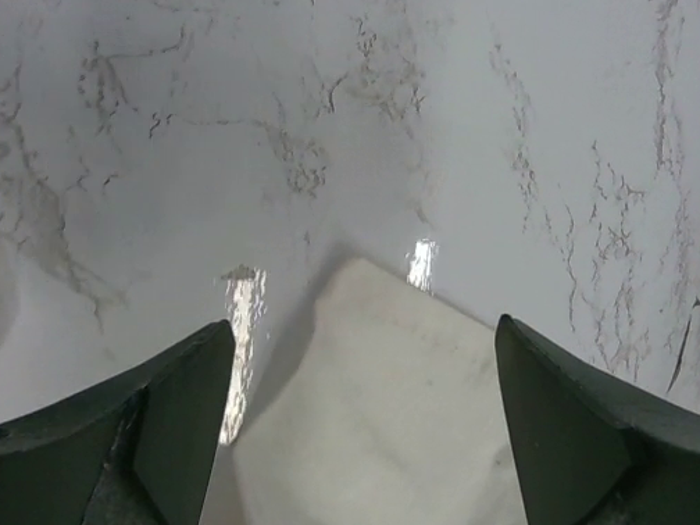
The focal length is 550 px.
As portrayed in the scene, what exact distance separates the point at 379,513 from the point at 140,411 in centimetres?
19.1

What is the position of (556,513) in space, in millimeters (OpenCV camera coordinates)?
(38, 46, 99)

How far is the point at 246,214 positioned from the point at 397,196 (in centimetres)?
6.0

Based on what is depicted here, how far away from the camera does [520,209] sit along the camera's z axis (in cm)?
24.3

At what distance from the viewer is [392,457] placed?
24.6 cm

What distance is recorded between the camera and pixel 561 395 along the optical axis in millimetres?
95

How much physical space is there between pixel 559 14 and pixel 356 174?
11.5cm

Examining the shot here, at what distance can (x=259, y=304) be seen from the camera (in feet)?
0.643

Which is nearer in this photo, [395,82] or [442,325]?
[395,82]

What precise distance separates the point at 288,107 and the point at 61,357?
0.107m

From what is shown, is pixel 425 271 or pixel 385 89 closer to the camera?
pixel 385 89

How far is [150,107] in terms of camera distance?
0.534 ft

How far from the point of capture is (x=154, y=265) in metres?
0.176

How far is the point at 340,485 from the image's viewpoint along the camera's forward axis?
0.236 metres

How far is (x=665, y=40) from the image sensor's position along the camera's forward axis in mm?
259

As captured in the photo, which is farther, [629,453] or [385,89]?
[385,89]

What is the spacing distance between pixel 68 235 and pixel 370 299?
0.357 feet

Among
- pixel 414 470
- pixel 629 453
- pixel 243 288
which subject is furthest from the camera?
pixel 414 470

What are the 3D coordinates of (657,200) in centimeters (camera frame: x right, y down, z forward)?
(16.7, -3.4, 28.8)

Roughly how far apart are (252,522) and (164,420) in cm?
14.1

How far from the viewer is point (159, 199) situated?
171mm

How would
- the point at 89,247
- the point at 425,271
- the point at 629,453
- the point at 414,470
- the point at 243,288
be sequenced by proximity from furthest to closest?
the point at 414,470 → the point at 425,271 → the point at 243,288 → the point at 89,247 → the point at 629,453

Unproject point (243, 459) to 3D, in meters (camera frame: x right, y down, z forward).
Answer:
(-0.041, 0.075, 0.209)
